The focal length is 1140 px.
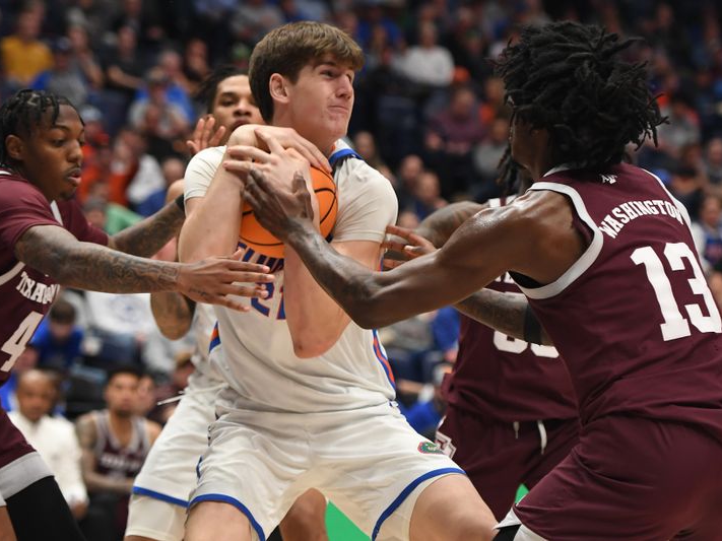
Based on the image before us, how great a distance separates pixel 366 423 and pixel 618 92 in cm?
154

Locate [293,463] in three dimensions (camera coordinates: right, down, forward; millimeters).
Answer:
(-243, 700, 4123)

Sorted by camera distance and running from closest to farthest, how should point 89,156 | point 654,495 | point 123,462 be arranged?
point 654,495 < point 123,462 < point 89,156

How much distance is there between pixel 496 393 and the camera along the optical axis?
16.5 feet

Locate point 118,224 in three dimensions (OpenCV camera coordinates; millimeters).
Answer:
(-2479, -467, 11626)

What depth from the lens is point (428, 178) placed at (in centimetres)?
1378

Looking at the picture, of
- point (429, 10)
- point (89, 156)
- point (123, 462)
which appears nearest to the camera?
point (123, 462)

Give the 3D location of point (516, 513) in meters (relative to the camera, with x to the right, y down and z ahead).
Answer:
(0.46, 0.72, 3.38)

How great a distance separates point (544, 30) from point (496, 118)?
1204 centimetres

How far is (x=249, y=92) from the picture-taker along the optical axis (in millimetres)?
5543

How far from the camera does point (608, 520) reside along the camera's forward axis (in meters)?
3.22

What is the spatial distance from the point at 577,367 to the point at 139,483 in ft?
8.40

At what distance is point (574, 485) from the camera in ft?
10.8

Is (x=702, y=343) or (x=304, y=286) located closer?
(x=702, y=343)

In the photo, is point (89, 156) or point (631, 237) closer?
point (631, 237)

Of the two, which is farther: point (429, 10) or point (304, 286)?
point (429, 10)

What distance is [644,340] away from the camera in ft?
10.7

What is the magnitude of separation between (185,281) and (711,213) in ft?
38.1

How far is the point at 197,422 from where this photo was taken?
17.2 ft

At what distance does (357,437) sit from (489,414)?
106cm

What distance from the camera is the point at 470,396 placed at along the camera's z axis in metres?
5.10

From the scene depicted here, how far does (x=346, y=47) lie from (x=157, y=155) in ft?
30.5

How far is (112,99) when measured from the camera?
13739 millimetres
